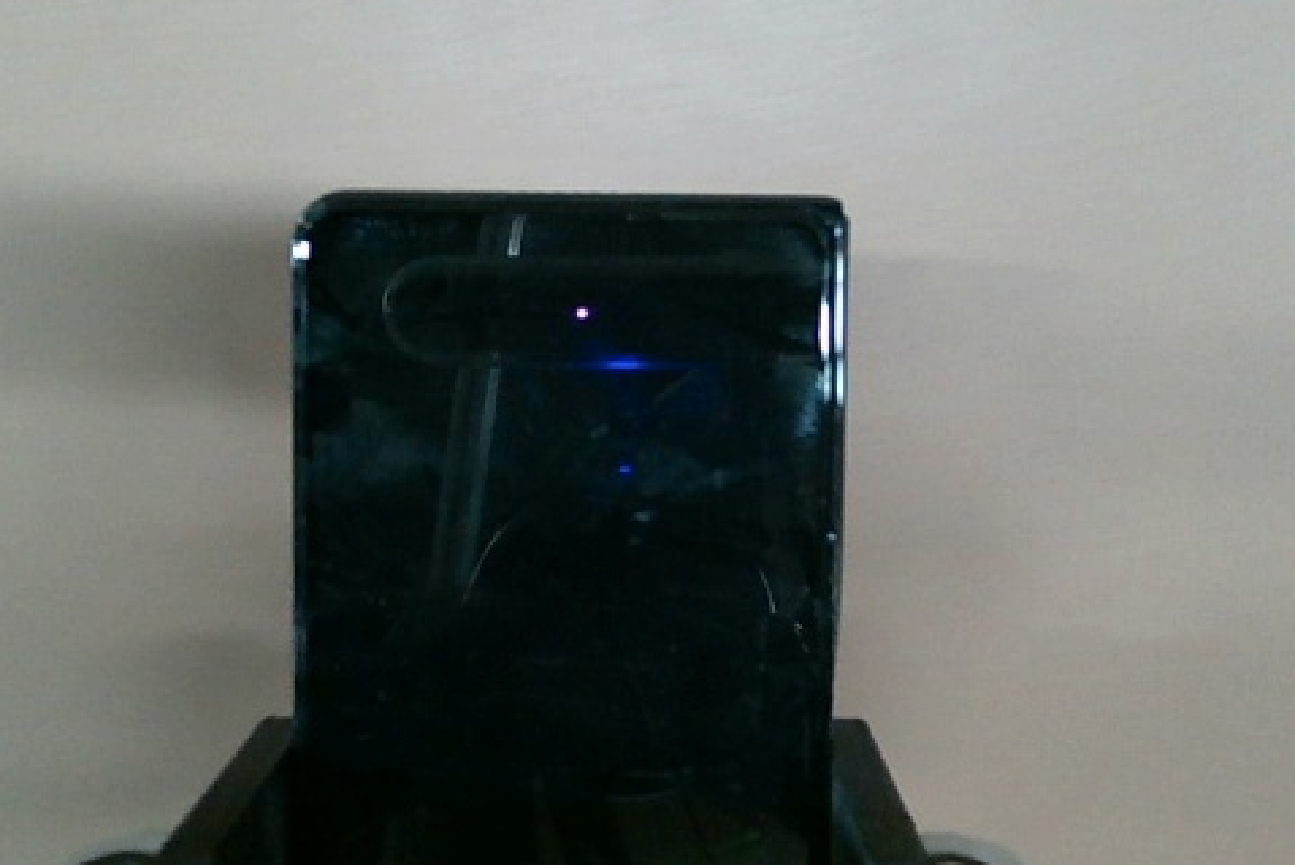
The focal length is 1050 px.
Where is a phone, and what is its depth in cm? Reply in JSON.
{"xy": [570, 402], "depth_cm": 13.0}
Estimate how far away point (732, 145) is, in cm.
18.6
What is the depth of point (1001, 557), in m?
0.21
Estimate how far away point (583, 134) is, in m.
0.18
